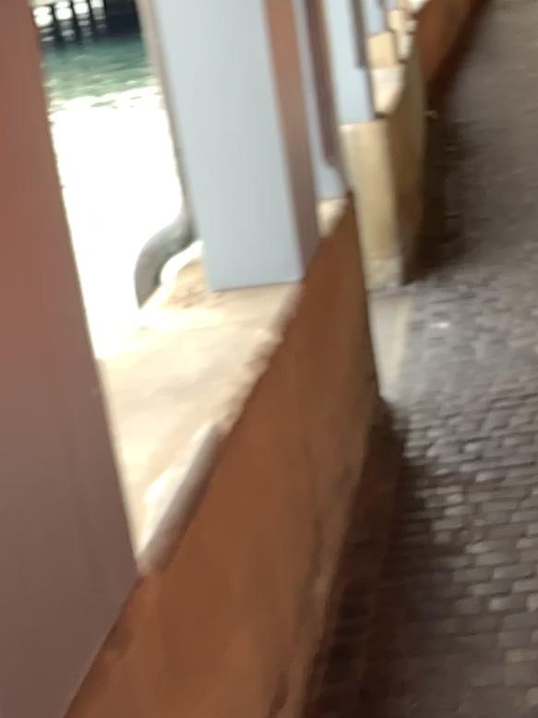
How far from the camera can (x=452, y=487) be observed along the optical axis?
13.9ft

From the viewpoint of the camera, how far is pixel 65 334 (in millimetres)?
1912

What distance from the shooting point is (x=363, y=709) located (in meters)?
3.09

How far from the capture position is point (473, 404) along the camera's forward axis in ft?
15.9

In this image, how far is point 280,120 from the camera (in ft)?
12.1

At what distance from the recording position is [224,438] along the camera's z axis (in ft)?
8.99

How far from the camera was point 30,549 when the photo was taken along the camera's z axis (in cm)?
169

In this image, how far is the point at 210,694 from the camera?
2.37 m

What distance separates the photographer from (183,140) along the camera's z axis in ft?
12.5
